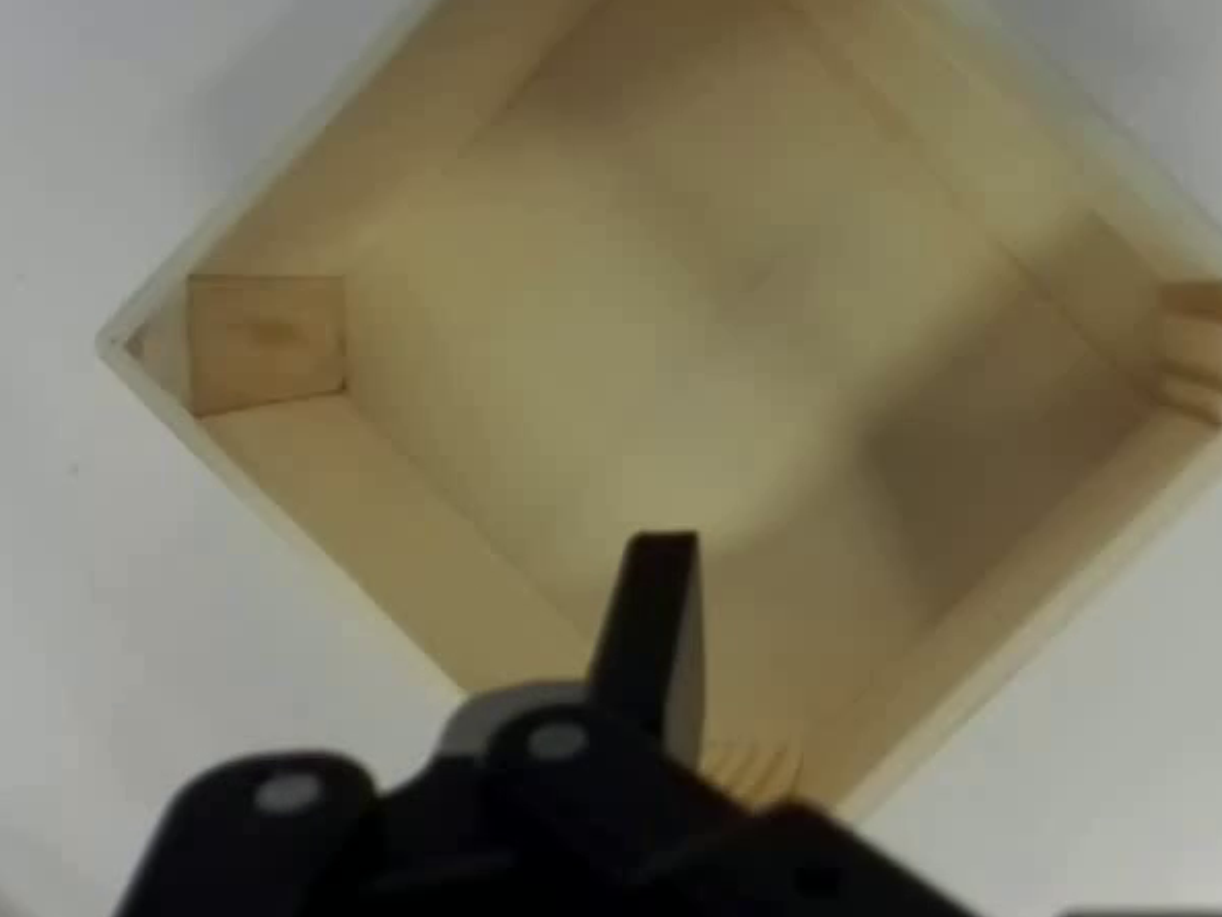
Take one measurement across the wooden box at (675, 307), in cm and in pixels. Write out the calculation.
Physical size: about 12.9 cm
Edge pixels: (397, 29), (1026, 658)
Size in the image = sqrt((1026 - 397)^2 + (658 - 29)^2) = 890 px
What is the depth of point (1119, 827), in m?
0.277
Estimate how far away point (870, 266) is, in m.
0.271
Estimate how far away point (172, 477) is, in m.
0.284
